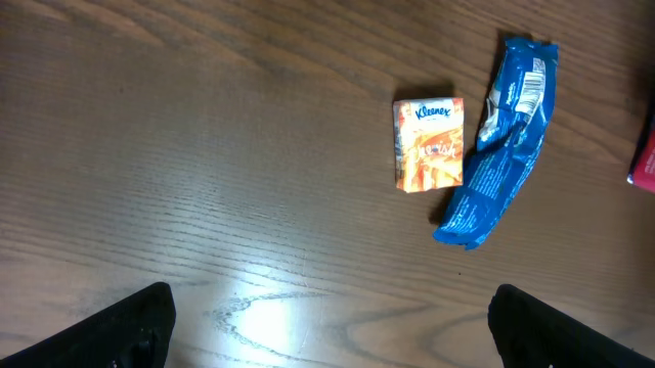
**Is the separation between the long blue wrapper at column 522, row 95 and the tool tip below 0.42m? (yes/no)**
yes

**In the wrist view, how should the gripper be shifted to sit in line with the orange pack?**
right by 0.077m; up by 0.004m

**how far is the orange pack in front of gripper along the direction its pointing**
0.185m

